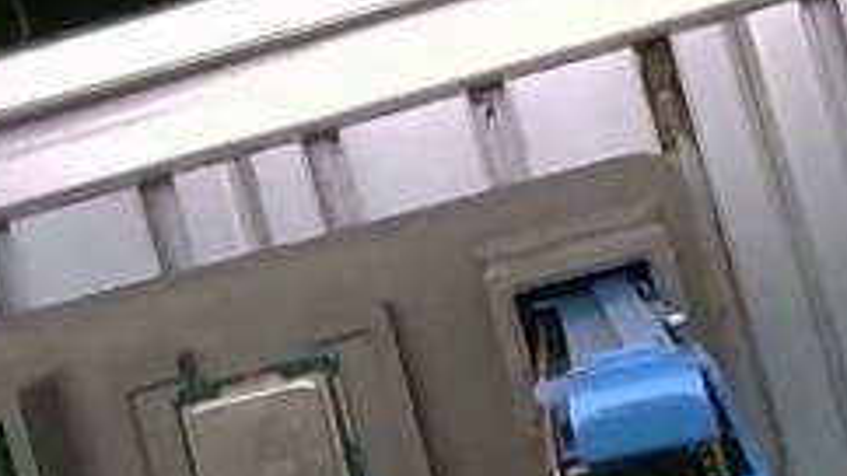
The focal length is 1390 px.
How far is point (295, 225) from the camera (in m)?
0.320
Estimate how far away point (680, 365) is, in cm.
16.5
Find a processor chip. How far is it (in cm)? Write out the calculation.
Pixel: (267, 435)
Opposite edges: (196, 473), (346, 439)
Apparent size = sqrt((346 - 196)**2 + (473 - 439)**2) = 154 px
Physical size ~ 3.4 cm
Distance = focal length * physical size / apparent size = 1390 * 3.4 / 154 = 30.7 cm
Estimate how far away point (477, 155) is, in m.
0.321
